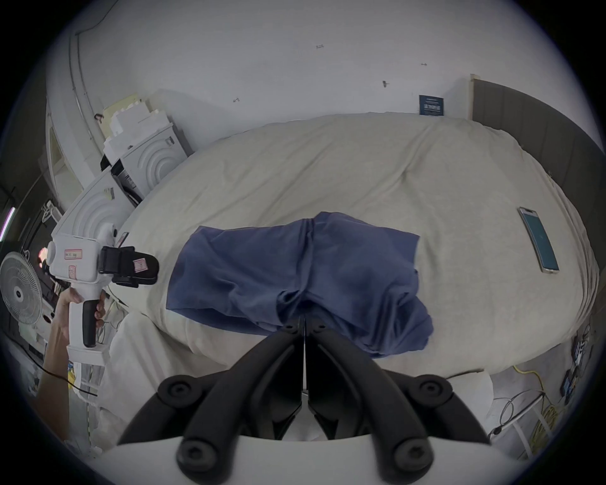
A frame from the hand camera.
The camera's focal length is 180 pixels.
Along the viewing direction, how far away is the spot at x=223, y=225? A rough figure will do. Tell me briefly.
355 millimeters or so.
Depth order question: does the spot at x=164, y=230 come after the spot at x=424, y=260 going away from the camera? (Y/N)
Y
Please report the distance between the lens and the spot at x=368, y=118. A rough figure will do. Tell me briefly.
678 millimeters or so.
